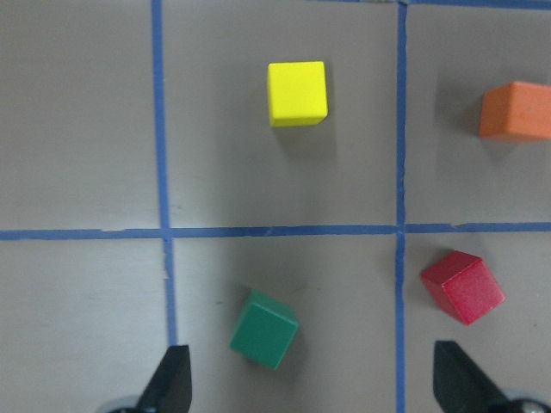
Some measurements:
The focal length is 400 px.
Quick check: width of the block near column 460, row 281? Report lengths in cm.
6.0 centimetres

